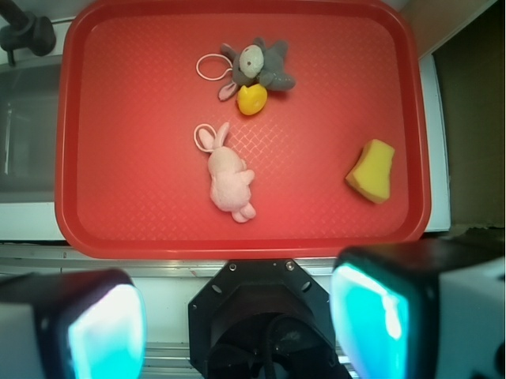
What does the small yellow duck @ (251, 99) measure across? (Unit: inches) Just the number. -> 1.3
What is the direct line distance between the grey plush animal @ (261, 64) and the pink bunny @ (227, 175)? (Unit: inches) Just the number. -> 4.5
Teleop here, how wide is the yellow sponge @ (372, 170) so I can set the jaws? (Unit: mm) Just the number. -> 40
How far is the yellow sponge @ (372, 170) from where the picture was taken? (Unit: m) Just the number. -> 0.267
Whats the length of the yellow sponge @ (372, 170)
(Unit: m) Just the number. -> 0.061
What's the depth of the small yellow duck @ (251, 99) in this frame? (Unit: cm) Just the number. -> 26.4
